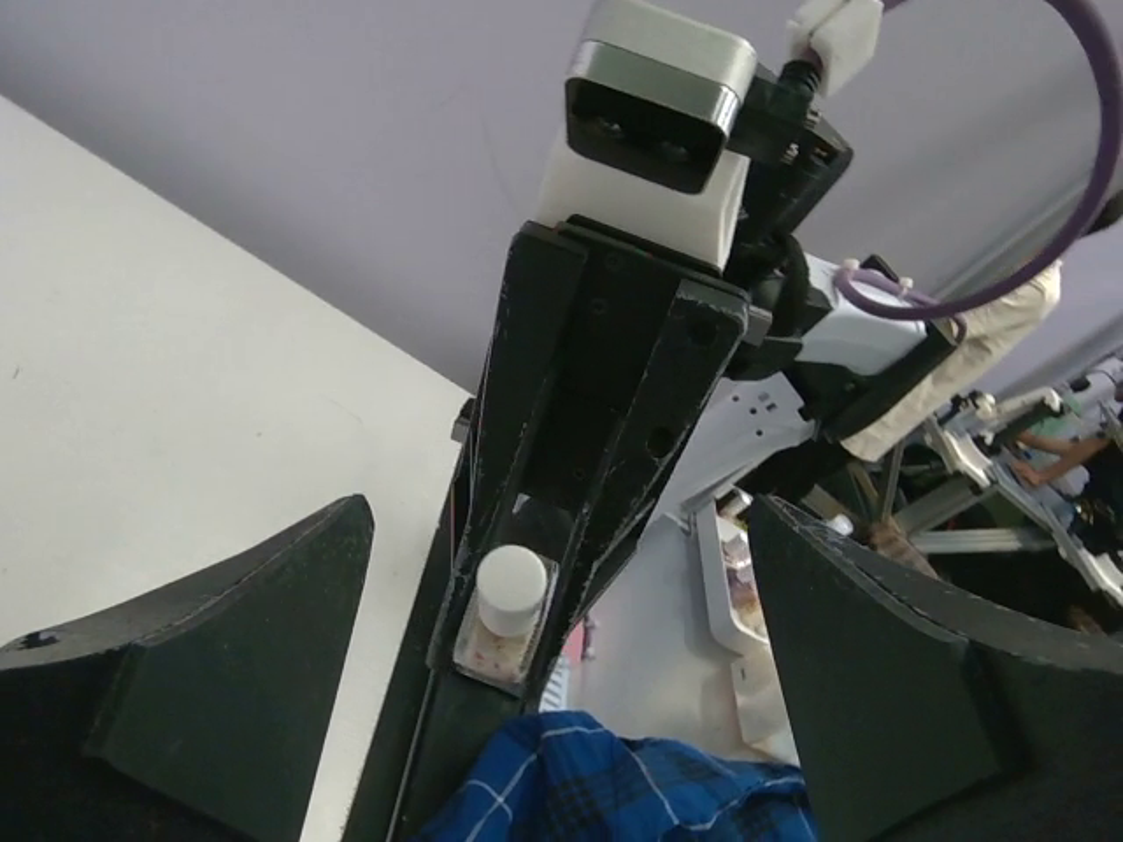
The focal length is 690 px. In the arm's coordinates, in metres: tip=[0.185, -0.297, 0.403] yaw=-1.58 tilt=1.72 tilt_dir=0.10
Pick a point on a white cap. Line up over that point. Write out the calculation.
White cap: at (513, 579)
Spot straight below the gripper: (506, 557)
Error right in the image ≈ 0.003 m
Error up in the image ≈ -0.004 m
Image right, in the arm's axes = (cos(yaw), sin(yaw)) = (cos(-1.58), sin(-1.58)) = (-0.009, -1.000)
Image up, in the arm's axes = (-sin(yaw), cos(yaw)) = (1.000, -0.009)
Move = error right * image right + error up * image up = 0.003 * (-0.009, -1.000) + (-0.004) * (1.000, -0.009) = (-0.004, -0.003) m
New position = tip + move = (0.185, -0.297) + (-0.004, -0.003) = (0.181, -0.300) m
Distance to move = sqrt((-0.004)^2 + (-0.003)^2) = 0.005 m
Lined up already (within 0.02 m)? 0.005 < 0.02, so yes
